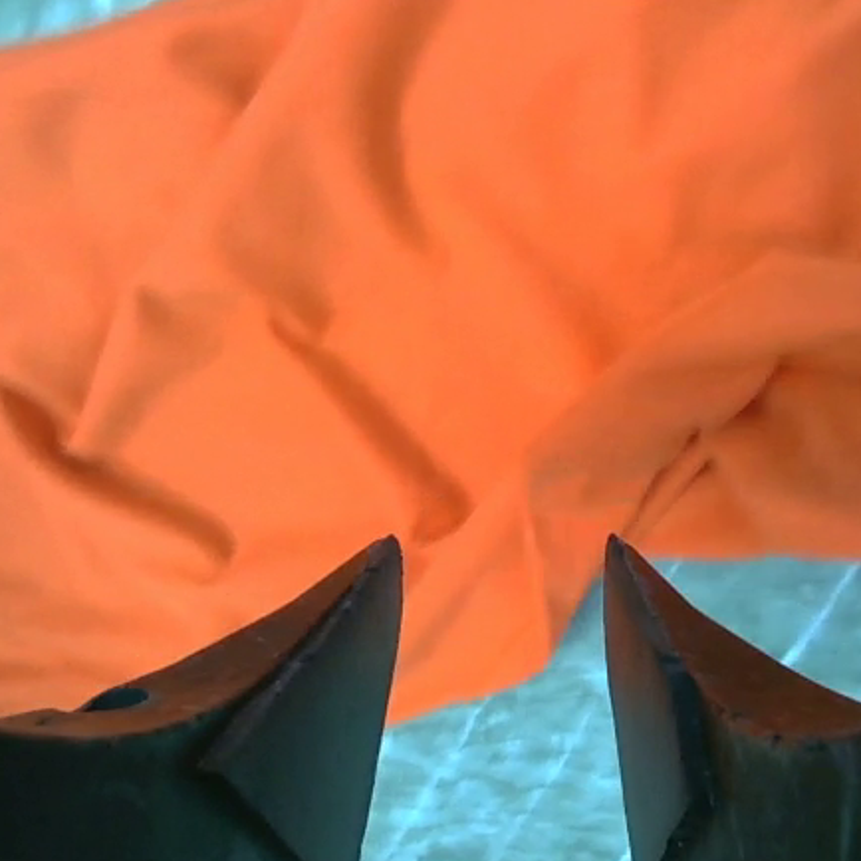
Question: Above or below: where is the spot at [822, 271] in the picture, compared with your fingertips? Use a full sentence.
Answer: The spot at [822, 271] appears above the fingertips in the picture.

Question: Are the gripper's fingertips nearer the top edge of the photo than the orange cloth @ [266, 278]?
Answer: No.

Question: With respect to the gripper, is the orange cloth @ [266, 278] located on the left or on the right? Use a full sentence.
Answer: With respect to the fingers, the orange cloth @ [266, 278] is located on the left.

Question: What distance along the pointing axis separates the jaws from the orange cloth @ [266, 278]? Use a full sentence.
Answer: In the gripper's forward direction, the gap from the tips to the orange cloth @ [266, 278] measures 0.102m.

